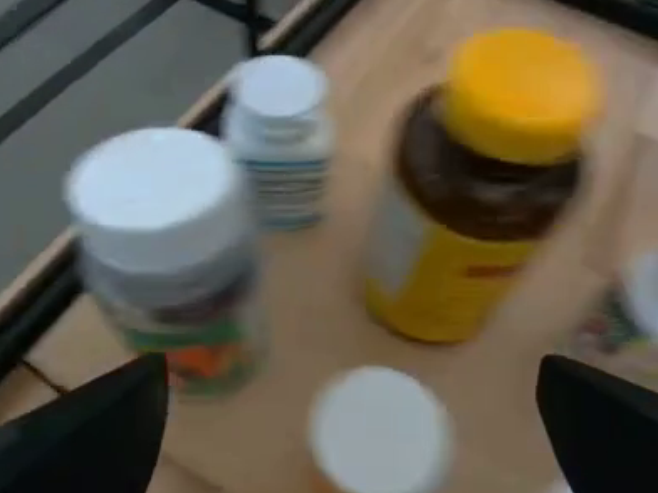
Does a tool sliding straight from the white cap near (381, 421) to the bottle near (485, 178) move toward the image's left edge?
(1) yes
(2) no
2
If the bottle near (485, 178) and the white cap near (381, 421) traded places, would the bottle near (485, 178) end up to the right or left of the white cap near (381, 421)?
(1) left
(2) right
1
If the photo were a map with north at the top, would the white cap near (381, 421) be south of the bottle near (485, 178)?
(1) no
(2) yes
2
